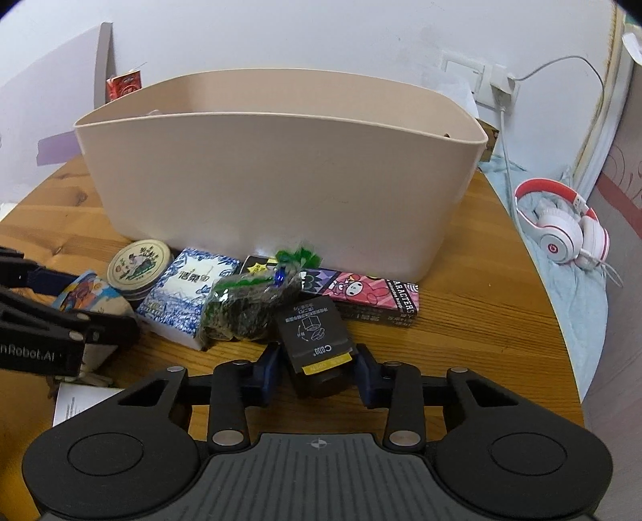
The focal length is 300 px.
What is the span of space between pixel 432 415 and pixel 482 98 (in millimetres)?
601

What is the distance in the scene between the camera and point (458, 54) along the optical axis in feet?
1.335

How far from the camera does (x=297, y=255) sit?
182 millimetres

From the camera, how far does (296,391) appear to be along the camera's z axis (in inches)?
5.16

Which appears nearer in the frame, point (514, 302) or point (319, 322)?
point (319, 322)

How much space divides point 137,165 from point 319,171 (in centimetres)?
11.5

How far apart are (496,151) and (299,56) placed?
1.459 ft

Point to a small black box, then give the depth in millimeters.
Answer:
(315, 337), 128 millimeters

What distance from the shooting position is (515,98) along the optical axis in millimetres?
428

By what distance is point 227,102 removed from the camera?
0.962 feet

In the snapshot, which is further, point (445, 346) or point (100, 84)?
point (100, 84)

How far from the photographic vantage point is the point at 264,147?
0.130 meters

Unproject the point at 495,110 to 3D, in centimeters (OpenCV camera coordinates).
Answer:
(36.0, -35.0, 46.1)

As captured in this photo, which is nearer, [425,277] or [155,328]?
[155,328]

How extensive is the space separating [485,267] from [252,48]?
0.594 meters

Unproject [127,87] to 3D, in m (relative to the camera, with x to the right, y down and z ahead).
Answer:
(-0.336, -0.338, 0.359)

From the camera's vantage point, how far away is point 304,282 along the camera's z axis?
180 millimetres

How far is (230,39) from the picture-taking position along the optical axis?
45.3 centimetres
